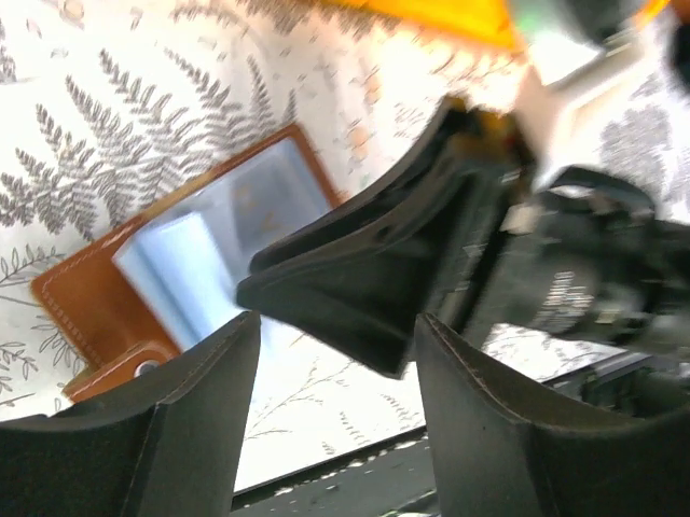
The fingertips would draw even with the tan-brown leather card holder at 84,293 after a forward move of 1.5 inches.
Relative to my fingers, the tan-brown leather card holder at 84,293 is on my left.
